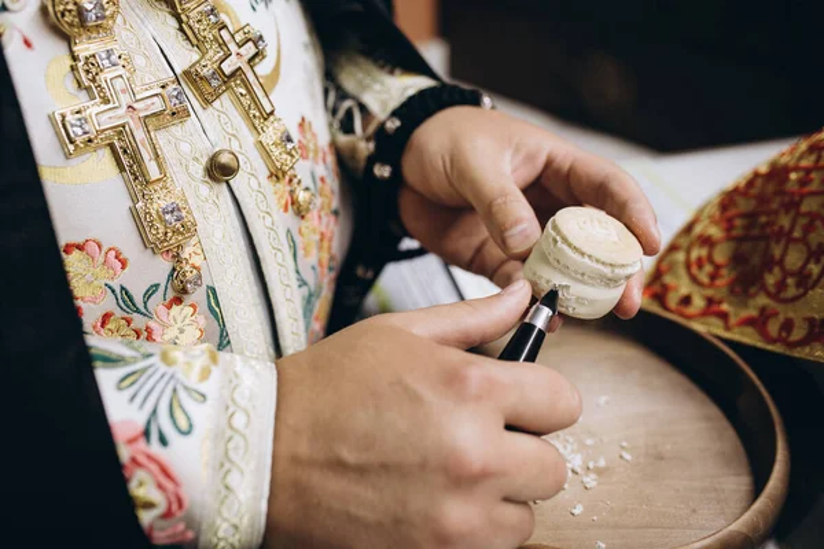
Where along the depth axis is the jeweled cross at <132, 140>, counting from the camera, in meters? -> Seen from the camera, the jeweled cross at <132, 140> lies at a depth of 0.427m.
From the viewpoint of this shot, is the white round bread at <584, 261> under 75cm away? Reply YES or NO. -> YES
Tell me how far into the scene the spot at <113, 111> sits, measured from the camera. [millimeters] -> The spot at <113, 111> lies at roughly 421mm from the camera.
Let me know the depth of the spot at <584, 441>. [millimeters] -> The camera sees the spot at <584, 441> at a depth of 521mm.
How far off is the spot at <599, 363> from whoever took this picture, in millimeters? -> From the lens, the spot at <599, 363> is about 583mm away.
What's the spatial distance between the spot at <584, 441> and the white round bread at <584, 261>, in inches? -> The spot at <584, 441> and the white round bread at <584, 261> sit about 5.0in from each other.
